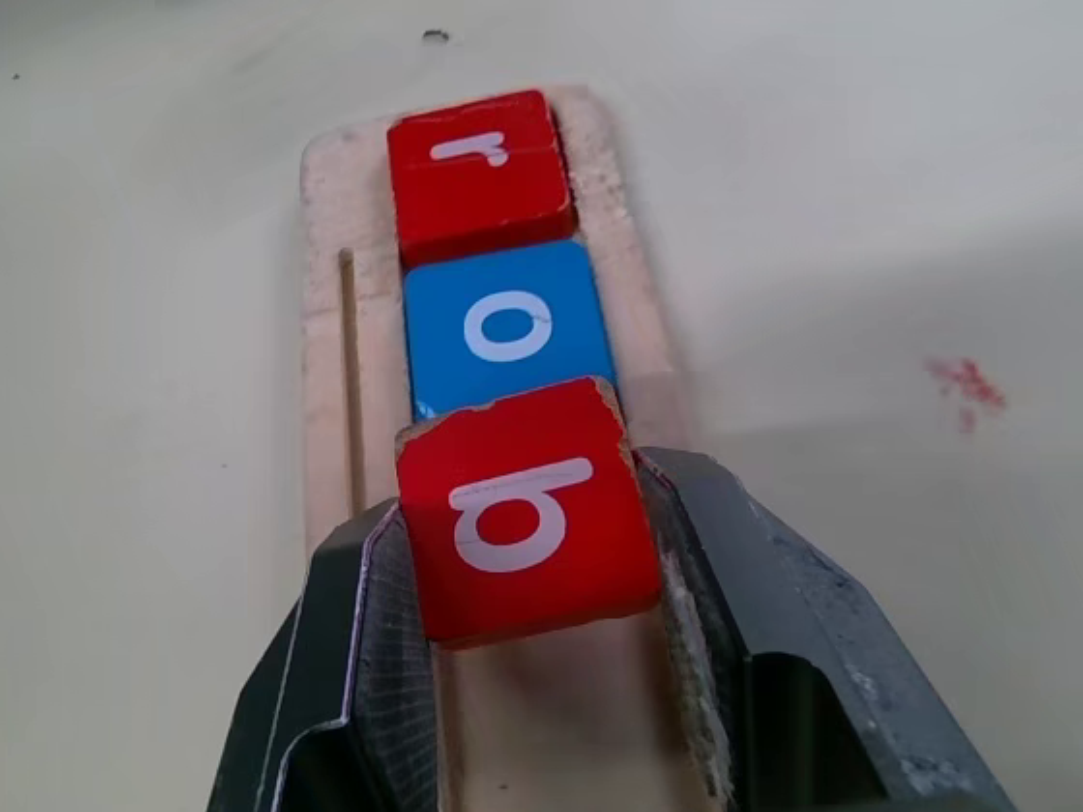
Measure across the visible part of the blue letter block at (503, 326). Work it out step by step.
Real size: about 3.0 cm
Endpoints: (408, 344), (600, 309)
Apparent size = sqrt((600 - 408)^2 + (344 - 309)^2) = 195 px
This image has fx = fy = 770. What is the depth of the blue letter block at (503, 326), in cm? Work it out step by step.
Distance = focal length * real size / apparent size = 770 * 3.0 / 195 = 11.8 cm
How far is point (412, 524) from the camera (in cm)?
9.7
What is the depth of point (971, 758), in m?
0.053
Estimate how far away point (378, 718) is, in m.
0.068
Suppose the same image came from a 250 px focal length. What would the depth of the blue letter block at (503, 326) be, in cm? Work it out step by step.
Distance = focal length * real size / apparent size = 250 * 3.0 / 195 = 3.8 cm
